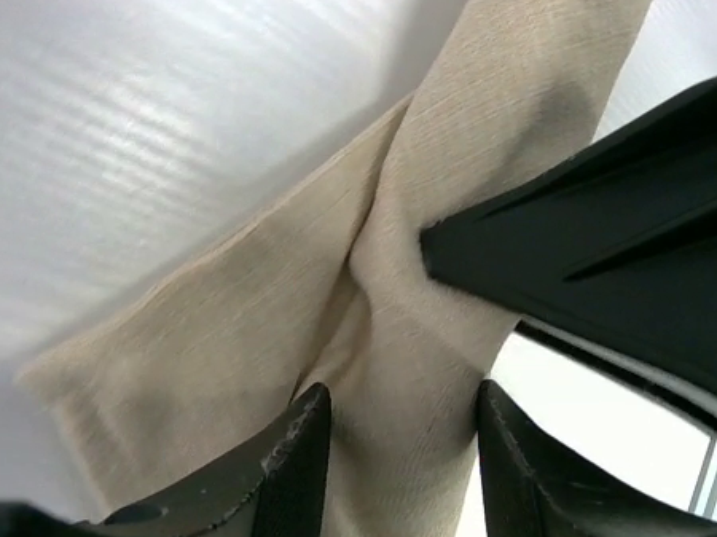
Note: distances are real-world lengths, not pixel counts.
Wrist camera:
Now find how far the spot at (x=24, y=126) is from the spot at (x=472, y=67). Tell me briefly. Straight line: 10 cm.
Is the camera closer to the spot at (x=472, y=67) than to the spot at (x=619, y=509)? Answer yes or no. no
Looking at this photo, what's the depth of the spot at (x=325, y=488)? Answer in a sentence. The depth is 15 cm.
